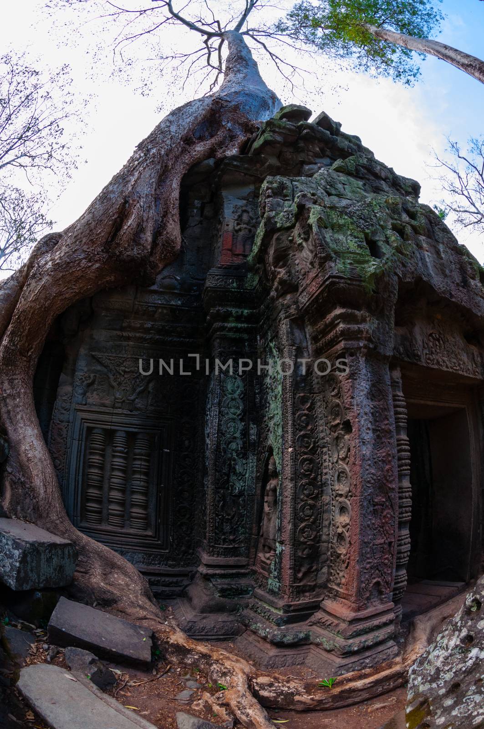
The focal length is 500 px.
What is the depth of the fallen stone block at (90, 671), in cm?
249.8
